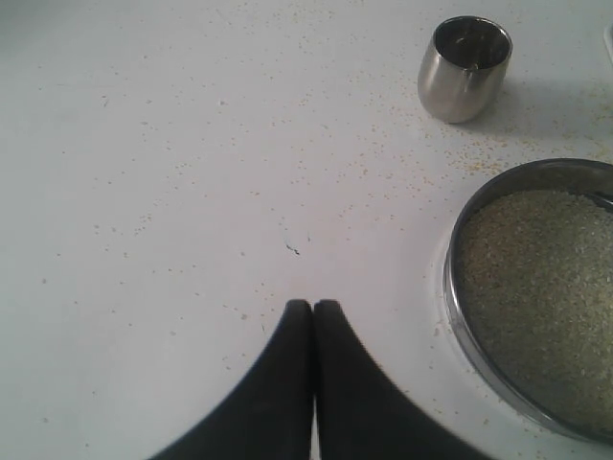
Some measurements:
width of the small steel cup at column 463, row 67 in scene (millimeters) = 68
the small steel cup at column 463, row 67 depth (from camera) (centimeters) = 38.8
